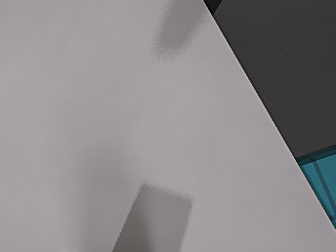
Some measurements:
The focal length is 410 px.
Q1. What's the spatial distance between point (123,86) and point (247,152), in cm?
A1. About 6.8 centimetres, straight-line.

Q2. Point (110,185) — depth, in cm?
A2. Maybe 19.7 centimetres.

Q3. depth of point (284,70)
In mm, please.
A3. About 1101 millimetres from the camera.

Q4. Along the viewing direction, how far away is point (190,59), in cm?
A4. Somewhere near 21.0 centimetres.

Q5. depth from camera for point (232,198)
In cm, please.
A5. I'd say 20.5 centimetres.

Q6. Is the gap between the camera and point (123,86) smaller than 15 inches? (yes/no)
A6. Yes

